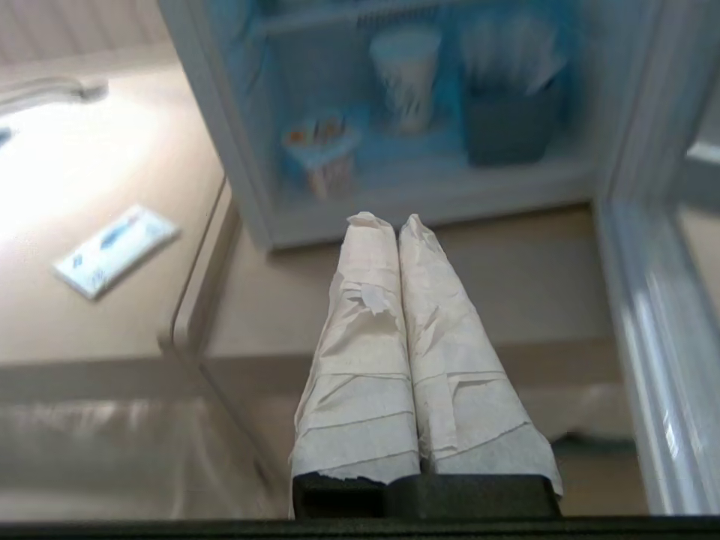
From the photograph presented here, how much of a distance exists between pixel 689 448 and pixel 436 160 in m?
0.333

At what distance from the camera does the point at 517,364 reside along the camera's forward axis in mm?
445

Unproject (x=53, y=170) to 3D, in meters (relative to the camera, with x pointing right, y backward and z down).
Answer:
(-0.459, -0.716, -0.149)

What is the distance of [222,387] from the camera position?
19.75 inches

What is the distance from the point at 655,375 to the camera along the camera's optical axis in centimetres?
31.3

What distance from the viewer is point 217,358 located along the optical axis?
44.9 centimetres

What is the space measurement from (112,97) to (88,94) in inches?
2.57

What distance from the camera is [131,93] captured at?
2.826 ft

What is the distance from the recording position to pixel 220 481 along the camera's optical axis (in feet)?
2.640

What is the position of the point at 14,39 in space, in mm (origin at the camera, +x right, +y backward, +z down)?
(-670, -925, -447)

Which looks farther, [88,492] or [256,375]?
[88,492]

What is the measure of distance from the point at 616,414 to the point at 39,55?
1215 mm

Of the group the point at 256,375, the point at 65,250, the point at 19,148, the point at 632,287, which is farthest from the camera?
the point at 19,148

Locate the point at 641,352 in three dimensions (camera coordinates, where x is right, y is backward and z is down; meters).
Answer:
(0.192, -0.332, 0.057)

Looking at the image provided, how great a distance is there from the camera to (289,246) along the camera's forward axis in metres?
0.526

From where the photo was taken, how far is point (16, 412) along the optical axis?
0.818 metres

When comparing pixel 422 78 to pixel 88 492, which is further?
pixel 88 492

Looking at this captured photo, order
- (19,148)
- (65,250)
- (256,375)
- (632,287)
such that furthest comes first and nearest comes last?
(19,148) > (65,250) > (256,375) > (632,287)

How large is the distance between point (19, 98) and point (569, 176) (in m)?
0.975

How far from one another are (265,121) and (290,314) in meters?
0.188

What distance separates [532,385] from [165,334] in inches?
13.97

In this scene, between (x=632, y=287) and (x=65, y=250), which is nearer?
(x=632, y=287)

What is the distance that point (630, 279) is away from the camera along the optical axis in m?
0.369
